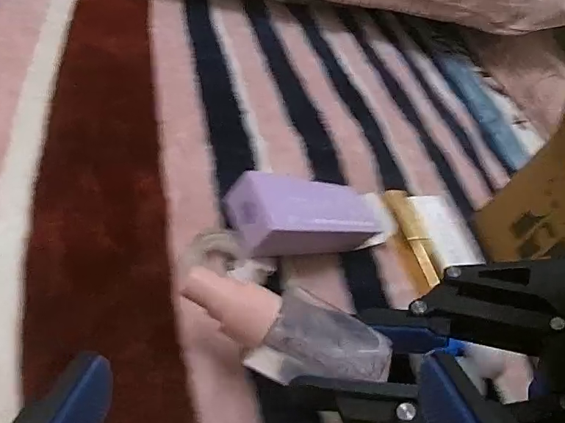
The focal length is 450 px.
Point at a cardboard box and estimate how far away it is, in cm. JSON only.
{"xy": [534, 216], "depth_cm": 29.9}
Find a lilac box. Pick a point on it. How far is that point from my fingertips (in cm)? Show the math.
Where the fingertips would meet: pixel (263, 351), depth ≈ 13.1 cm
Lilac box: pixel (277, 216), depth ≈ 22.2 cm
Forward = object depth - fingertip depth = 22.2 - 13.1 = 9.1 cm
Right of the fingertips ≈ 0.7 cm
Down from the fingertips ≈ -4.3 cm
Distance = √(forward² + right² + down²) = √(9.1² + 0.7² + (-4.3)²) = 10.1 cm
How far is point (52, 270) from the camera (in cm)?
19.8
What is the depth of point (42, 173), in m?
0.227
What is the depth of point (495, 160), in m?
0.456
